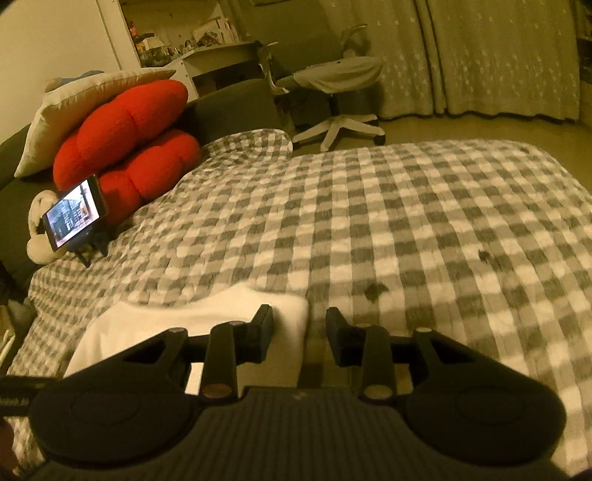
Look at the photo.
> The point at (147, 308) is how far from the camera (centimeters)? A rough figure will do. Just the number.
20
> Which is farther away in this picture, the point at (61, 246) or the point at (355, 305)?
point at (61, 246)
> Can you tell how far the point at (438, 61) is from the camera (centimeters)? A rough figure will do. Just the number.
121
> Depth reading at the point at (161, 312) (centimeters)? A rough figure will do. Just the number.
19
